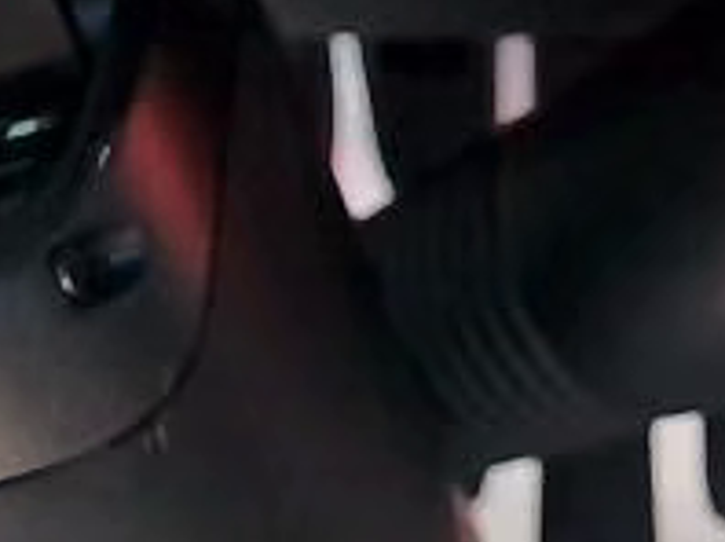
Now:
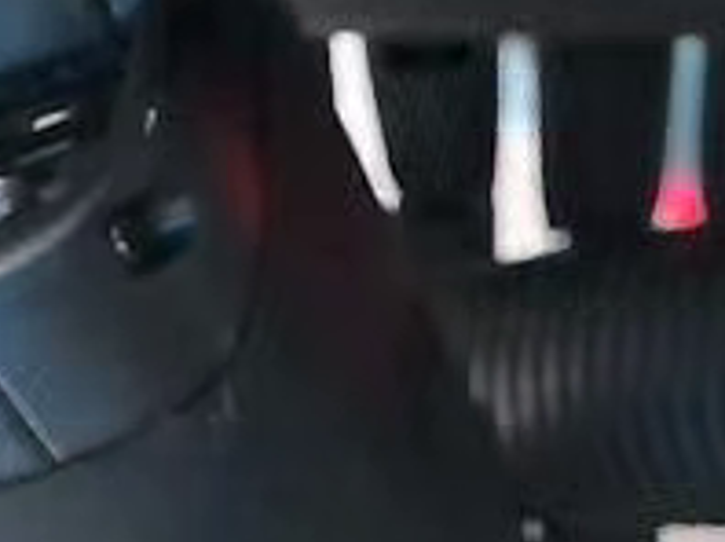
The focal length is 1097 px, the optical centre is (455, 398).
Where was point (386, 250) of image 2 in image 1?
moved
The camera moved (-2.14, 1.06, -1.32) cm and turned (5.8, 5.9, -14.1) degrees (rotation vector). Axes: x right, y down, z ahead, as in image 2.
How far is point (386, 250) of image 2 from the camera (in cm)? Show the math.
In image 1: it moved, so can't triangulate
Estimated depth ≈ 7.3 cm
